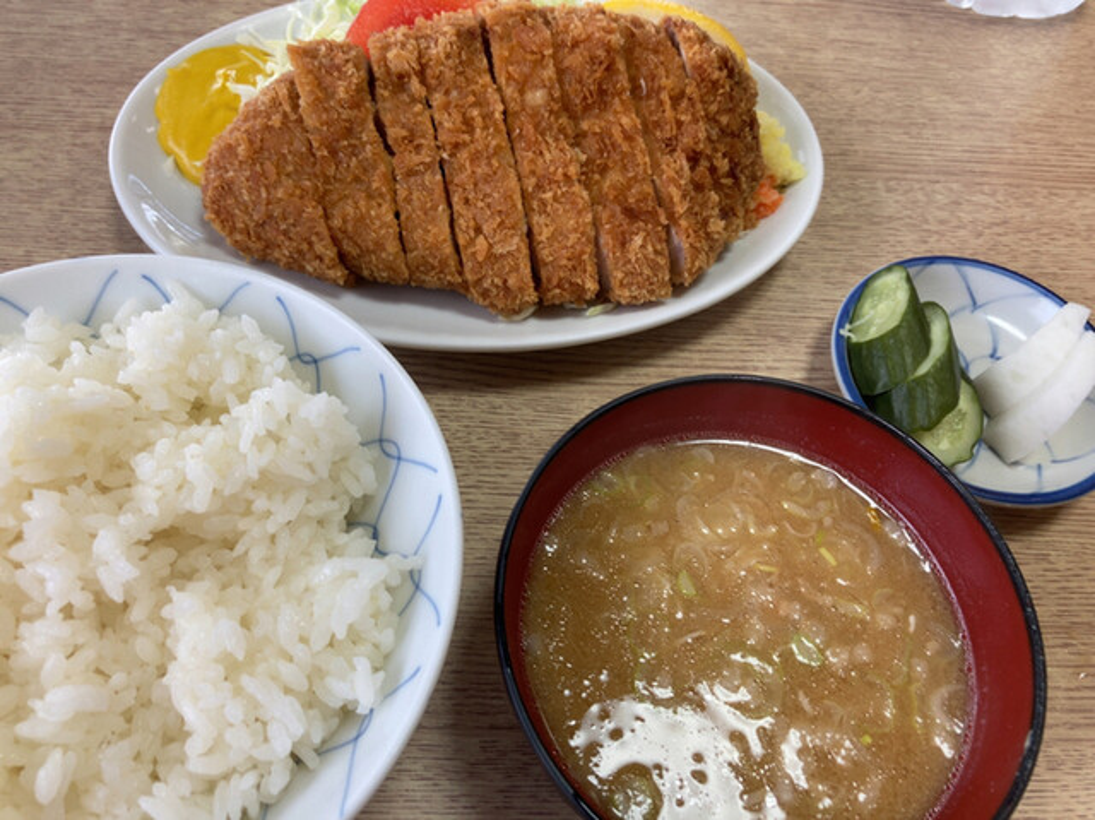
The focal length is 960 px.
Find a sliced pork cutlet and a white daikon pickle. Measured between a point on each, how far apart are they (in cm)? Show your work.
Sliced pork cutlet: pixel (476, 163), depth ≈ 31.4 cm
White daikon pickle: pixel (1030, 360), depth ≈ 30.8 cm
Difference across the image ≈ 18.8 cm
Depth difference = 31.4 - 30.8 = 0.6 cm
Straight-line distance = √(difference across the image² + depth difference²) = √(18.8² + 0.6²) = 18.8 cm
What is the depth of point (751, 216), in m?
0.358
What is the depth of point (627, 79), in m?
0.318
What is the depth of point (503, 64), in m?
0.312
